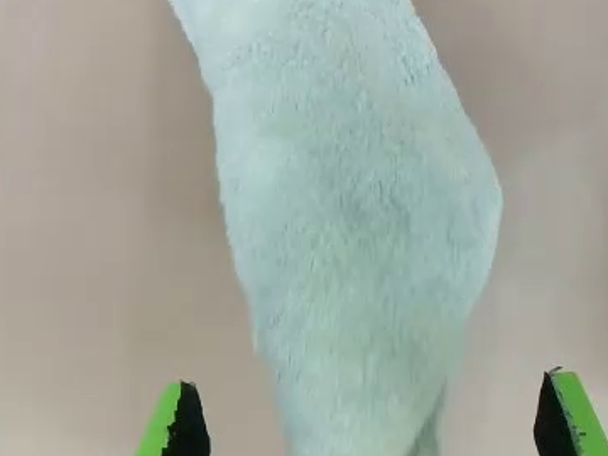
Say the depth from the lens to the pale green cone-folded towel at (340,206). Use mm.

It's about 162 millimeters away.

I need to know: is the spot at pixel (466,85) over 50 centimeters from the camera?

No

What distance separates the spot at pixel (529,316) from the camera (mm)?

Roughly 295 millimeters from the viewpoint.

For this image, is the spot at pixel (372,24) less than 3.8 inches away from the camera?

No

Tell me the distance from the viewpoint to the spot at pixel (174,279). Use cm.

The depth is 31 centimeters.

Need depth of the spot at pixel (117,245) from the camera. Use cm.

I'd say 31 centimeters.

